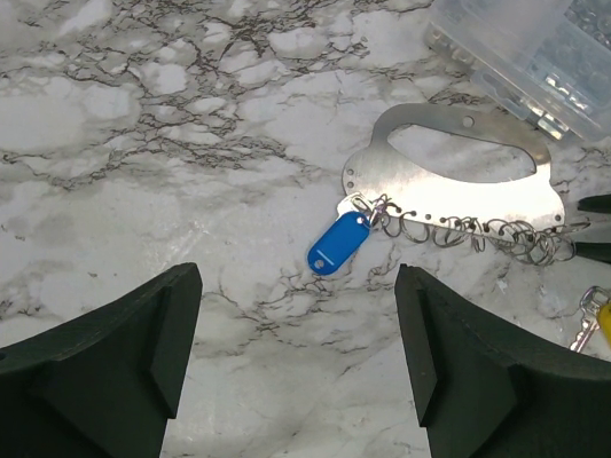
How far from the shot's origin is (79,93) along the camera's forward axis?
0.988 ft

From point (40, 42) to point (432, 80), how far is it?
26.7 centimetres

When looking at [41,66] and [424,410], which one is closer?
[424,410]

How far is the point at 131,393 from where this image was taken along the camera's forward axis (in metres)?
0.097

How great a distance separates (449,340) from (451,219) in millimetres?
213

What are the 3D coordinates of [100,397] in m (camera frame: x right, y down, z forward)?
(-0.038, 0.031, 0.084)

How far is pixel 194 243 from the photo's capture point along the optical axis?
29.5 centimetres

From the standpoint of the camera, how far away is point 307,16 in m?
0.304

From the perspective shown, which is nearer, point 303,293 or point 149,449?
point 149,449

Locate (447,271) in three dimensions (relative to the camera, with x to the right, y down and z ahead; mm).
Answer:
(94, 28, 294)

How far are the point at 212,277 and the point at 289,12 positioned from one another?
18.8cm

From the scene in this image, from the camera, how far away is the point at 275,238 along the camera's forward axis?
0.295 m

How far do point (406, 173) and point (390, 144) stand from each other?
2.2 cm

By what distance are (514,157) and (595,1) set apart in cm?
11.7

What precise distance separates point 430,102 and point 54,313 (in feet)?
0.930

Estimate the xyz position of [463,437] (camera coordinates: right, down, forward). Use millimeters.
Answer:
(31, 41, 87)

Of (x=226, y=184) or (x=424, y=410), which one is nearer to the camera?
(x=424, y=410)

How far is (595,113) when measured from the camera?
258mm

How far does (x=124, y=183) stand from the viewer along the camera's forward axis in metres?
0.297

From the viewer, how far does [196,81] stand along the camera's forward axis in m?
0.302

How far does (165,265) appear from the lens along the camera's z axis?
11.58 inches
